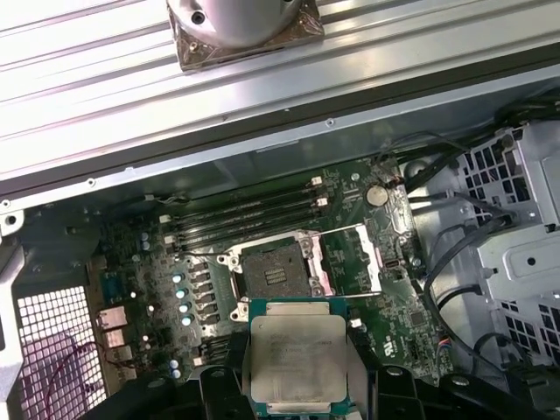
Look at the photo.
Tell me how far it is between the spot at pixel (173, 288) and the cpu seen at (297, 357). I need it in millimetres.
approx 212 millimetres
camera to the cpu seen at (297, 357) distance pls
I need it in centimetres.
The depth is 15.4 centimetres.
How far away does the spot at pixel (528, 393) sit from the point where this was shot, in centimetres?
Estimated at 25.2 centimetres.
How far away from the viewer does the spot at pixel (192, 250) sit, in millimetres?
Looks like 338 millimetres.
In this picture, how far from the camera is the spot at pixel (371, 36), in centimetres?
I'd say 37.6 centimetres.
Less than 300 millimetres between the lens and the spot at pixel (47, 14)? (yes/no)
no
